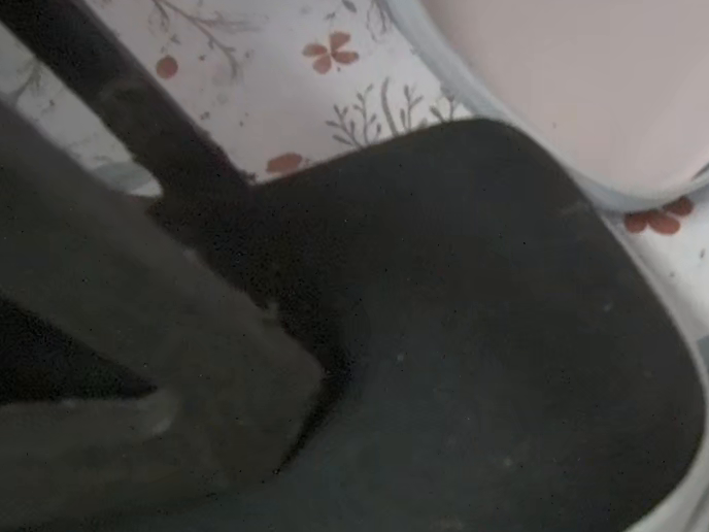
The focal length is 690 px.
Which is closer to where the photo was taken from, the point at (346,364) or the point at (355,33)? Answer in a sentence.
For the point at (346,364) versus the point at (355,33), closer to the camera is the point at (346,364).
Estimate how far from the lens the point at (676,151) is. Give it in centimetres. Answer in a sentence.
Looking through the camera, the point at (676,151) is about 14.4 centimetres away.
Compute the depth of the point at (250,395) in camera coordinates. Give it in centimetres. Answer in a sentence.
The estimated depth of the point at (250,395) from the camera is 8.3 centimetres.
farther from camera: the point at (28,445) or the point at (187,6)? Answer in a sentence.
In terms of distance to the camera, between the point at (28,445) and the point at (187,6) the larger belongs to the point at (187,6).
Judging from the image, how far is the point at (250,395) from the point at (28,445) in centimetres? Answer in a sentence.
Taking depth into account, the point at (250,395) and the point at (28,445) are 2.0 centimetres apart.
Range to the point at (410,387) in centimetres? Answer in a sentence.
From where the picture was taken, the point at (410,387) is about 9.0 centimetres away.
